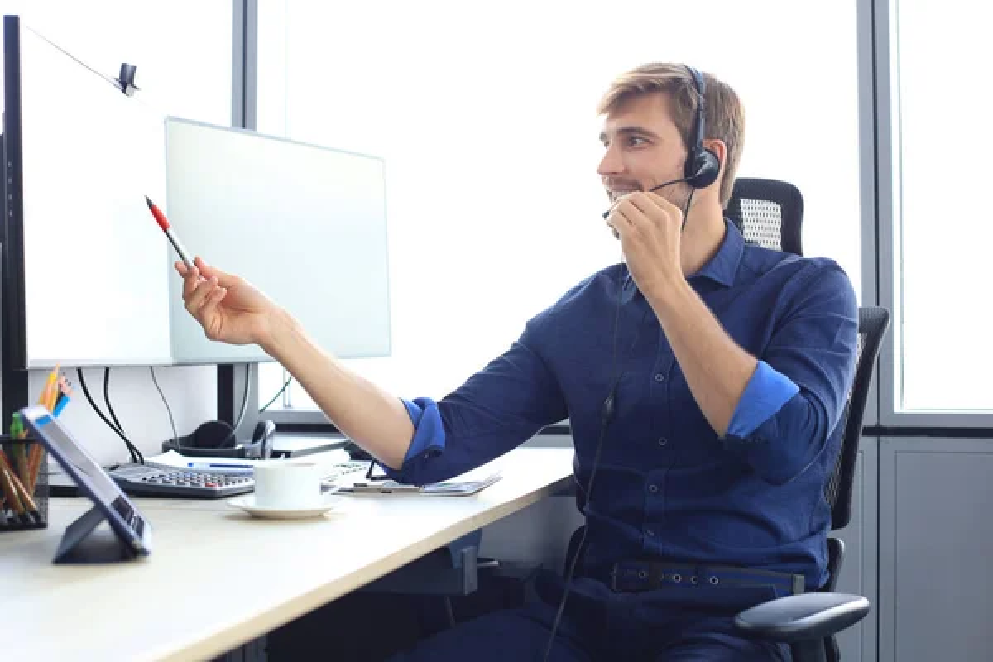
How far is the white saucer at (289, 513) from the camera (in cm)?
119.6
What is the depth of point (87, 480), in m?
0.957
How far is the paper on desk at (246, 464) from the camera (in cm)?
165.7
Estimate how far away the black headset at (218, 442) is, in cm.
185.5
